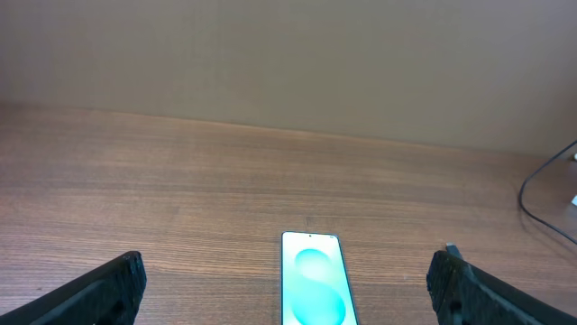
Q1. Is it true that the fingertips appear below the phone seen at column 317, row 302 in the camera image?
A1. No

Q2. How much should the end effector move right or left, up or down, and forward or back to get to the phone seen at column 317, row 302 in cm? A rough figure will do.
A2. Right 3 cm, down 17 cm, forward 12 cm

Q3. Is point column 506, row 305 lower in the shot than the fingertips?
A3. Yes

